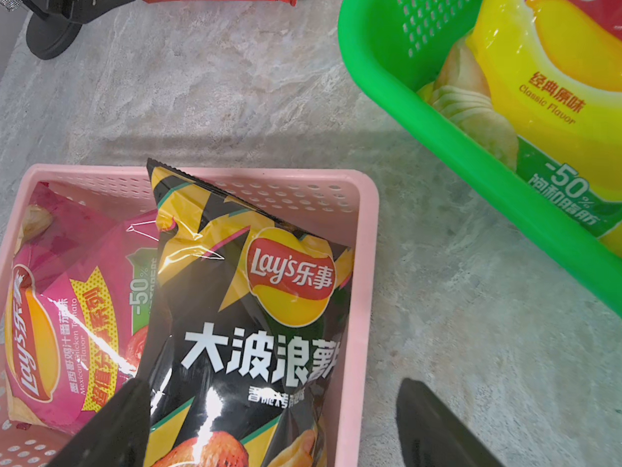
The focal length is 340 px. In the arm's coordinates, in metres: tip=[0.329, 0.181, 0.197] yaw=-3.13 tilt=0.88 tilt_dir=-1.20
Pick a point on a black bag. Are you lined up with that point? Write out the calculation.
Black bag: pixel (253, 352)
Spot straight below the gripper: (349, 361)
Offset right in the picture ≈ -0.043 m
Offset up in the picture ≈ 0.005 m
Picture right, in the arm's axes = (cos(yaw), sin(yaw)) = (cos(-3.13), sin(-3.13)) = (-1.000, -0.012)
Picture up, in the arm's axes = (-sin(yaw), cos(yaw)) = (0.012, -1.000)
Move = offset right * picture right + offset up * picture up = -0.043 * (-1.000, -0.012) + 0.005 * (0.012, -1.000) = (0.043, -0.004) m
Target = tip + move = (0.329, 0.181) + (0.043, -0.004) = (0.372, 0.177) m
Length of the move = sqrt(0.043^2 + (-0.004)^2) = 0.043 m
Lined up (within 0.02 m)? 0.043 >= 0.02, so no
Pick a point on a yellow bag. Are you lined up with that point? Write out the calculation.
Yellow bag: pixel (613, 65)
Spot straight below the gripper: (349, 361)
Offset right in the picture ≈ 0.128 m
Offset up in the picture ≈ 0.116 m
Picture right, in the arm's axes = (cos(yaw), sin(yaw)) = (cos(-3.13), sin(-3.13)) = (-1.000, -0.012)
Picture up, in the arm's axes = (-sin(yaw), cos(yaw)) = (0.012, -1.000)
Move = offset right * picture right + offset up * picture up = 0.128 * (-1.000, -0.012) + 0.116 * (0.012, -1.000) = (-0.127, -0.118) m
Target = tip + move = (0.329, 0.181) + (-0.127, -0.118) = (0.202, 0.063) m
Length of the move = sqrt((-0.127)^2 + (-0.118)^2) = 0.173 m
Lined up (within 0.02 m)? 0.173 >= 0.02, so no
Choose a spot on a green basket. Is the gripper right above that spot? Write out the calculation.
Green basket: pixel (483, 174)
Spot straight below the gripper: (349, 361)
Offset right in the picture ≈ 0.076 m
Offset up in the picture ≈ 0.083 m
Picture right, in the arm's axes = (cos(yaw), sin(yaw)) = (cos(-3.13), sin(-3.13)) = (-1.000, -0.012)
Picture up, in the arm's axes = (-sin(yaw), cos(yaw)) = (0.012, -1.000)
Move = offset right * picture right + offset up * picture up = 0.076 * (-1.000, -0.012) + 0.083 * (0.012, -1.000) = (-0.075, -0.084) m
Target = tip + move = (0.329, 0.181) + (-0.075, -0.084) = (0.254, 0.097) m
Length of the move = sqrt((-0.075)^2 + (-0.084)^2) = 0.113 m
Lined up (within 0.02 m)? 0.113 >= 0.02, so no
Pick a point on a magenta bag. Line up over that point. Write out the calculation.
Magenta bag: pixel (57, 325)
Spot straight below the gripper: (349, 361)
Offset right in the picture ≈ -0.189 m
Offset up in the picture ≈ 0.016 m
Picture right, in the arm's axes = (cos(yaw), sin(yaw)) = (cos(-3.13), sin(-3.13)) = (-1.000, -0.012)
Picture up, in the arm's axes = (-sin(yaw), cos(yaw)) = (0.012, -1.000)
Move = offset right * picture right + offset up * picture up = -0.189 * (-1.000, -0.012) + 0.016 * (0.012, -1.000) = (0.189, -0.014) m
Target = tip + move = (0.329, 0.181) + (0.189, -0.014) = (0.518, 0.167) m
Length of the move = sqrt(0.189^2 + (-0.014)^2) = 0.190 m
Lined up before moving (within 0.02 m)? 0.190 >= 0.02, so no
